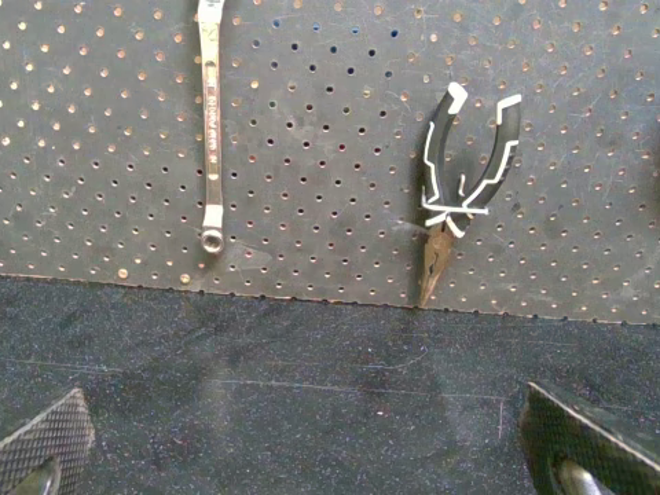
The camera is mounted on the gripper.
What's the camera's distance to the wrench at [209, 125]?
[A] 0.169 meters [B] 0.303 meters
B
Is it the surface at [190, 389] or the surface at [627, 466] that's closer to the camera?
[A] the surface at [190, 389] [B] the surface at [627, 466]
B
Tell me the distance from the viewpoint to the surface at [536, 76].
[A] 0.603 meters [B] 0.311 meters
B
